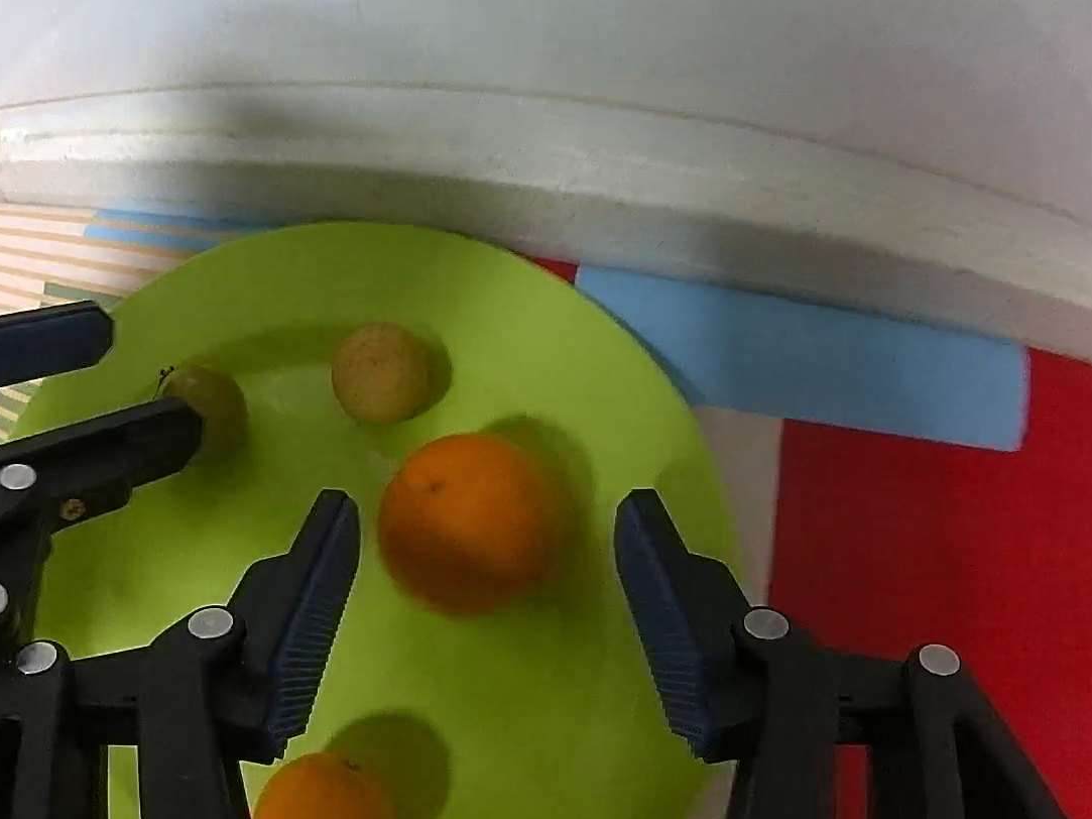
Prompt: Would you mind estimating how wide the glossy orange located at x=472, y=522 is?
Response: Around 41mm.

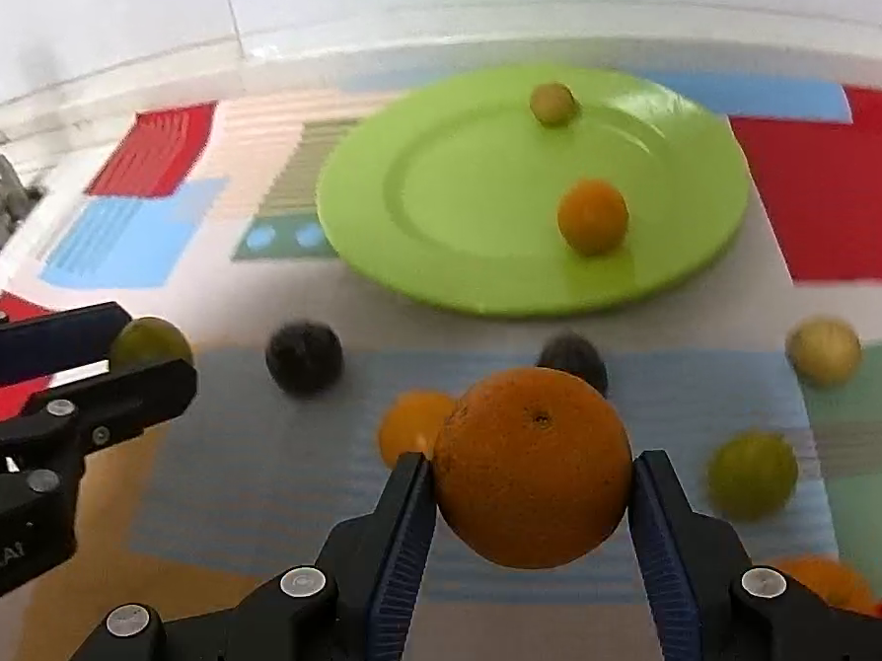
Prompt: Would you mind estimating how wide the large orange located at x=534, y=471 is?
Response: Around 39mm.

